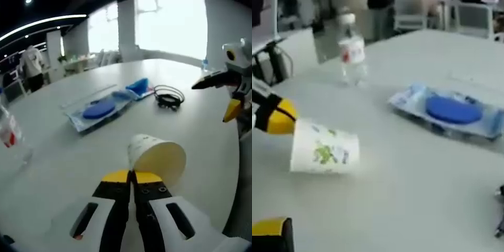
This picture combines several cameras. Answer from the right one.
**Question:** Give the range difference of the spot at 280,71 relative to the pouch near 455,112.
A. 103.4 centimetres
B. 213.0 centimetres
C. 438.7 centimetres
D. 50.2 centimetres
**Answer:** D.

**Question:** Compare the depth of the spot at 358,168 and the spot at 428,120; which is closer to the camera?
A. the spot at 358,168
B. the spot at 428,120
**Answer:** A.

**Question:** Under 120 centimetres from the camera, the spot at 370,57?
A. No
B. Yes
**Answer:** B.

